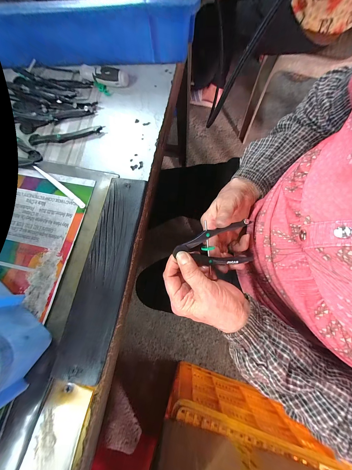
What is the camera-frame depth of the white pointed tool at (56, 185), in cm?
23.9
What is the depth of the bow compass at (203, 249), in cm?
23.7
